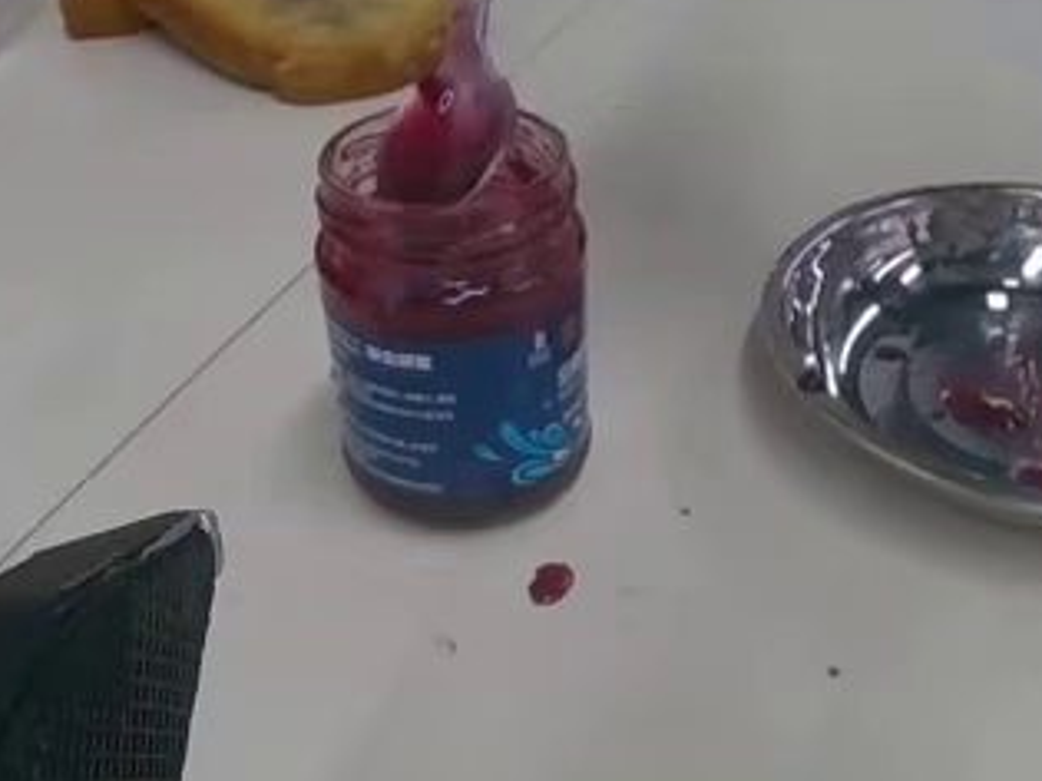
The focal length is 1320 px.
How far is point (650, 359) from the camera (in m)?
0.347
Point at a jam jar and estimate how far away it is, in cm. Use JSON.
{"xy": [454, 302], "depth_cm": 25.9}
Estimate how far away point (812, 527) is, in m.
0.295
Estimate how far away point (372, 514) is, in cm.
30.4
